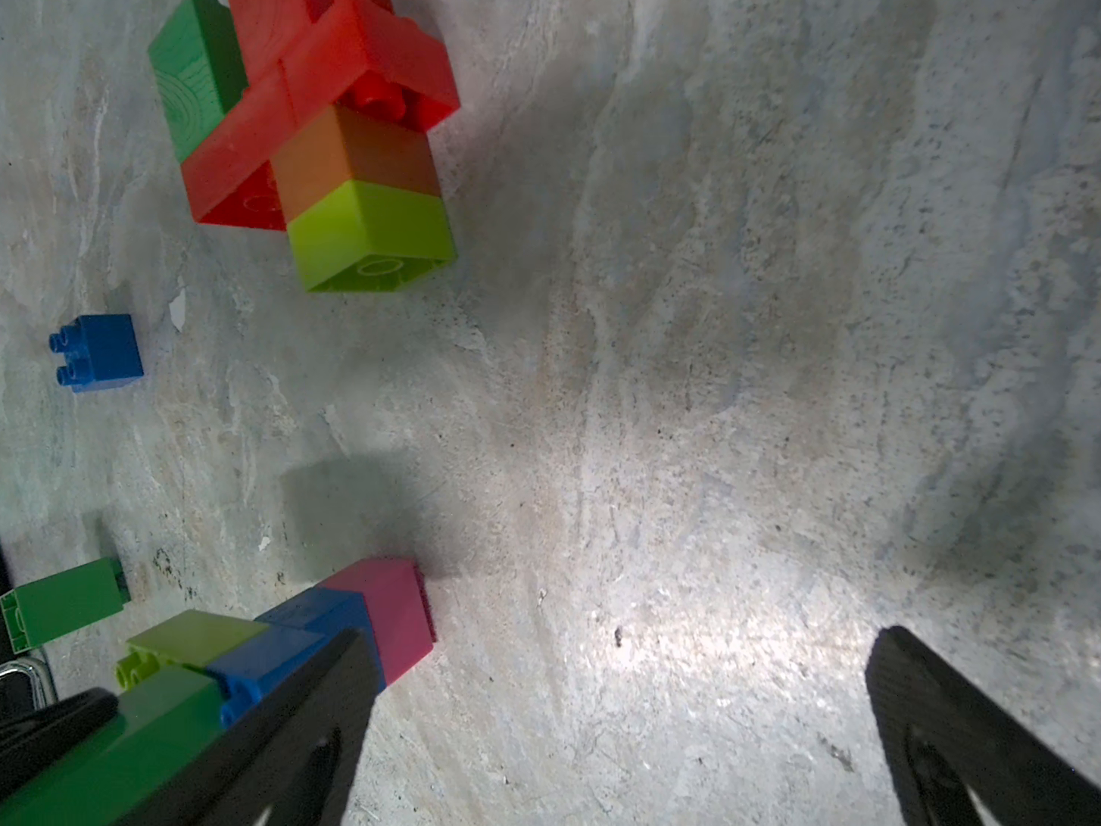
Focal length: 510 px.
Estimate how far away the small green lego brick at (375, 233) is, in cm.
14.3
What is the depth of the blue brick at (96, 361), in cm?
24.2
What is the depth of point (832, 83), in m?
0.110
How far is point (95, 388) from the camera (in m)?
0.273
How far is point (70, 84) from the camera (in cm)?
27.7
